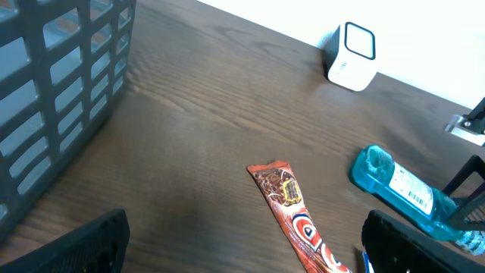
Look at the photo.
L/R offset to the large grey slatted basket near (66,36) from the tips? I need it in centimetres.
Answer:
left: 9.5 centimetres
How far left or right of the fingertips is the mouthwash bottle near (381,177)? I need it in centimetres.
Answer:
right: 16.8 centimetres
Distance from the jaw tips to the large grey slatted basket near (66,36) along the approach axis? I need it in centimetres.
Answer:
7.1 centimetres
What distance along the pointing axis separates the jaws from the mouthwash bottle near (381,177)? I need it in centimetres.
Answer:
17.7 centimetres
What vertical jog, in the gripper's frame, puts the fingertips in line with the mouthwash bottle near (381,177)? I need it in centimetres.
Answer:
down: 10.3 centimetres
